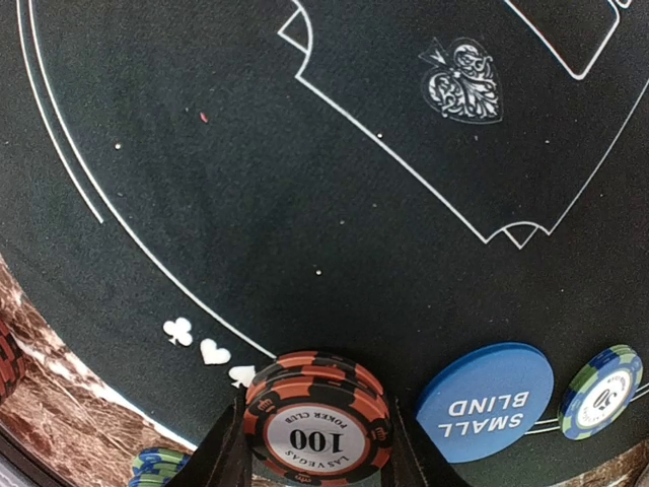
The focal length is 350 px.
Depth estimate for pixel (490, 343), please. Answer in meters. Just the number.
0.086
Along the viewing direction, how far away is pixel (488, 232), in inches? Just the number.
3.0
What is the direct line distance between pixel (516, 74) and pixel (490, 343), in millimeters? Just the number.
71
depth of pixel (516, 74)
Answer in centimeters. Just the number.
6.6
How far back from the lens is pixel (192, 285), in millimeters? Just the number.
83
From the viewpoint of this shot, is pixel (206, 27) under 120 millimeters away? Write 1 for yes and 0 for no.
1
